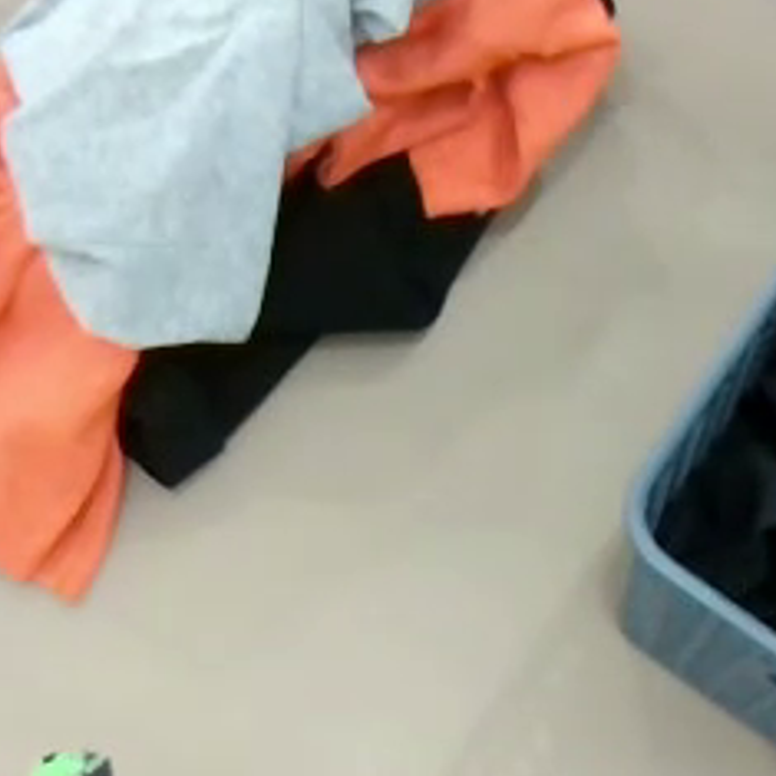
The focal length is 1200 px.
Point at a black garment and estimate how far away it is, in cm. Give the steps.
Position in the image: (364, 265)
Endpoints: (164, 482), (418, 187)
Size in pixels = sqrt((418 - 164)**2 + (482 - 187)**2) = 389 px
Physical size ~ 16.1 cm
Distance from the camera = focal length * physical size / size in pixels = 1200 * 16.1 / 389 = 49.7 cm
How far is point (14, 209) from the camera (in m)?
0.452
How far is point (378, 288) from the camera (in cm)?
48.7
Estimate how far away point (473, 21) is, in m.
0.468
